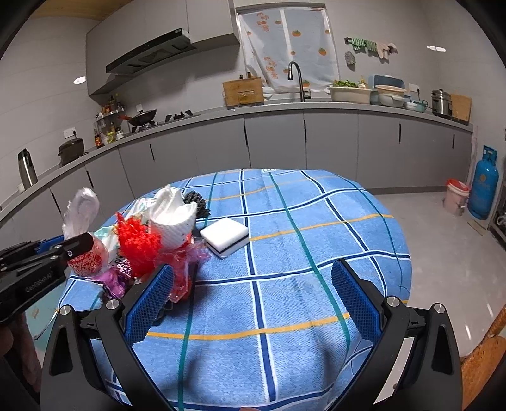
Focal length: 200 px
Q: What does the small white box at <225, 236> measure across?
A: 6.1 cm
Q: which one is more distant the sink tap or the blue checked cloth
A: The sink tap
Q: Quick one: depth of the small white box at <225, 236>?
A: 27.6 cm
